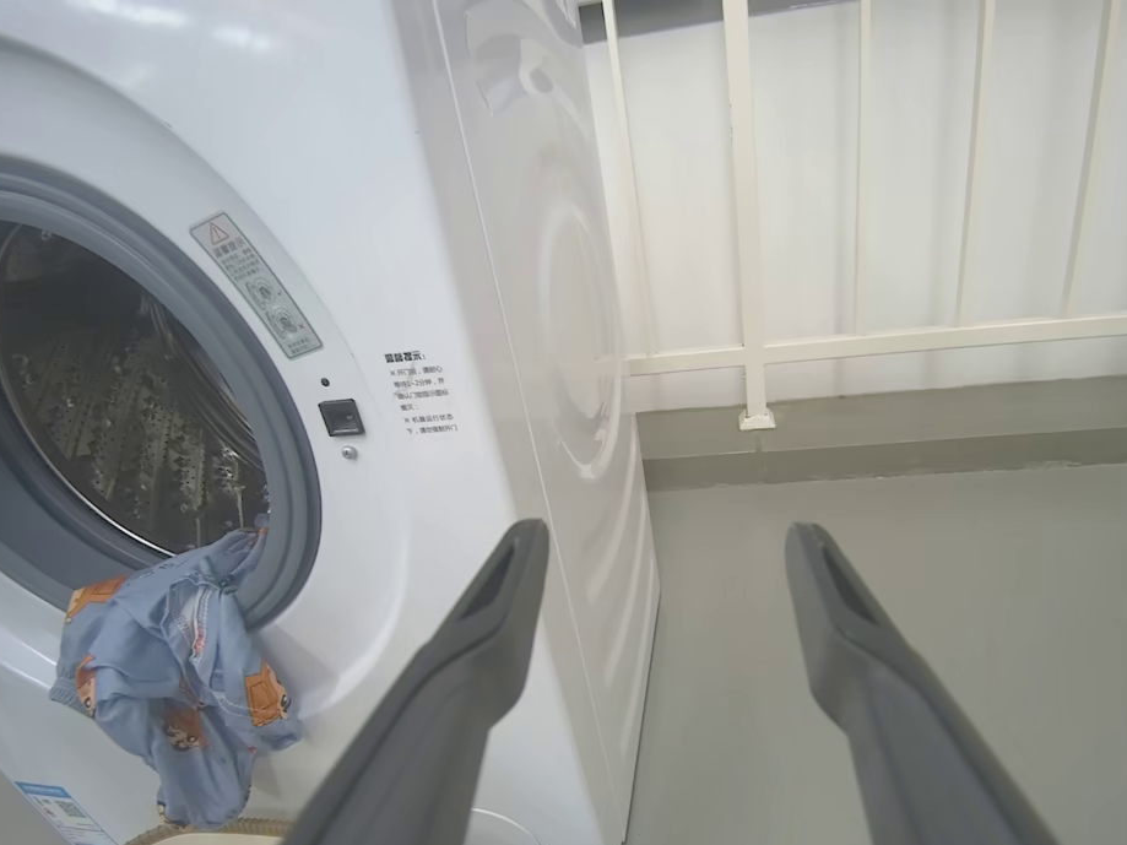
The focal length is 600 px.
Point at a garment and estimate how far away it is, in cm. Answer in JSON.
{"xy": [162, 670], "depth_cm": 40.8}
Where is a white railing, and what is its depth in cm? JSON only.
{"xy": [1061, 326], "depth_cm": 111.0}
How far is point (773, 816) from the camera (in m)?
0.587
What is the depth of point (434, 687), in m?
0.073
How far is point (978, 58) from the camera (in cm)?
95.6
